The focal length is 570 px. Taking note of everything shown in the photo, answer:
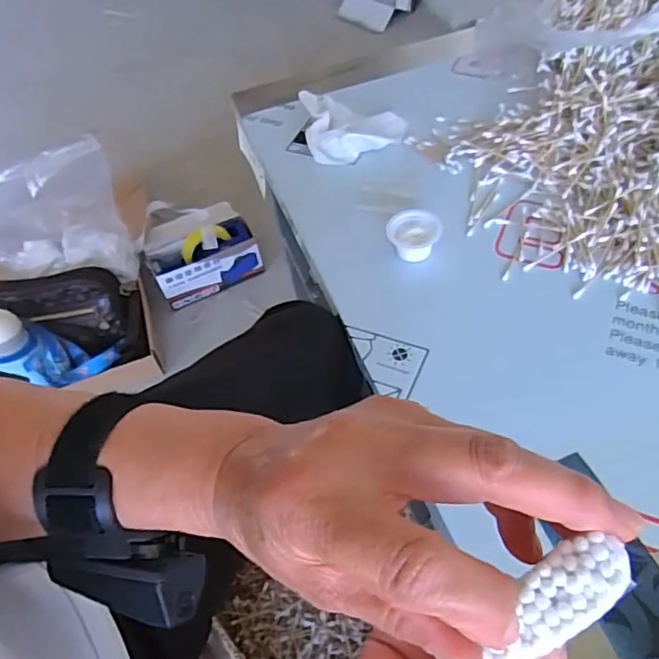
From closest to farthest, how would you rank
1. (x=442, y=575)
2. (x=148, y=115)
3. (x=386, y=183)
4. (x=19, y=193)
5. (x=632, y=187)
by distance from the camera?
1. (x=442, y=575)
2. (x=632, y=187)
3. (x=386, y=183)
4. (x=19, y=193)
5. (x=148, y=115)

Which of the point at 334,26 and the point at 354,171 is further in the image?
the point at 334,26

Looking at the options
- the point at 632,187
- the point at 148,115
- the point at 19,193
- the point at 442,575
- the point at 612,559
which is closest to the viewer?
the point at 442,575

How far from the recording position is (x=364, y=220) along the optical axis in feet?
2.098

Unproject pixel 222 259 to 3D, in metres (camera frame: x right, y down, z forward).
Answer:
(-0.209, -0.136, 1.153)

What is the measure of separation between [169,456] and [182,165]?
1381 millimetres

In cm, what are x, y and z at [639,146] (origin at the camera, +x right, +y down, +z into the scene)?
(34.0, -20.0, 62.5)

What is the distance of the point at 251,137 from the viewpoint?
2.510 ft

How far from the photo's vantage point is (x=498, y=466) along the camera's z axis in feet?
0.524

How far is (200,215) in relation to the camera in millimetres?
1230

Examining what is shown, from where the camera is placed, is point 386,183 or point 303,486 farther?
point 386,183

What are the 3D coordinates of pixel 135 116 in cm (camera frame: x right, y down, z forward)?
(-60.2, -66.3, 188.3)

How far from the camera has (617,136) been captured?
62.7 centimetres

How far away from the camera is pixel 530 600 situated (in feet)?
0.526

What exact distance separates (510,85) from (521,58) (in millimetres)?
36

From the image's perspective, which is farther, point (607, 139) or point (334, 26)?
point (334, 26)

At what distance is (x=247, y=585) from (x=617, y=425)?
0.566 m

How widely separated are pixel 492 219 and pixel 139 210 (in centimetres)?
99.9

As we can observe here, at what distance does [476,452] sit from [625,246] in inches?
18.98

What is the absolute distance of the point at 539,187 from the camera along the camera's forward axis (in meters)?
0.628

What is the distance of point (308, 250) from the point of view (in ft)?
2.111

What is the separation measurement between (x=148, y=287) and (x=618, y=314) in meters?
0.886

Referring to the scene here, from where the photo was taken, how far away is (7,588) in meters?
0.284
